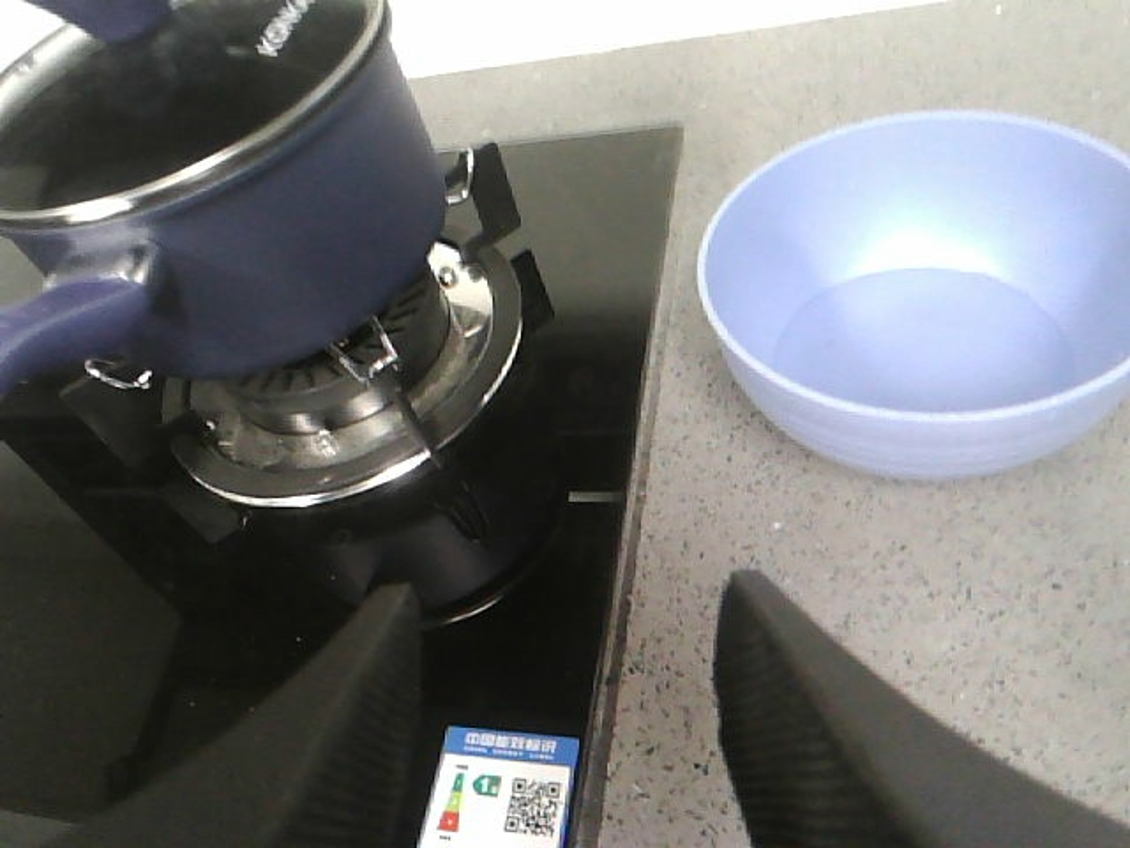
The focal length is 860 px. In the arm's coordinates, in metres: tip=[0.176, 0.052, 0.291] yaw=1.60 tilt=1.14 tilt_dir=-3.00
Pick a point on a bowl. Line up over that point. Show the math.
Bowl: at (915, 278)
Where the gripper would land: below the image
Error right in the image ≈ 0.113 m
Error up in the image ≈ 0.225 m
Image right, in the arm's axes = (cos(yaw), sin(yaw)) = (cos(1.60), sin(1.60)) = (-0.029, 1.000)
Image up, in the arm's axes = (-sin(yaw), cos(yaw)) = (-1.000, -0.029)
Move = error right * image right + error up * image up = 0.113 * (-0.029, 1.000) + 0.225 * (-1.000, -0.029) = (-0.228, 0.106) m
New position = tip + move = (0.176, 0.052) + (-0.228, 0.106) = (-0.052, 0.158) m
Length of the move = sqrt((-0.228)^2 + 0.106^2) = 0.251 m
Lined up to begin with (within 0.02 m)? 0.251 >= 0.02, so no
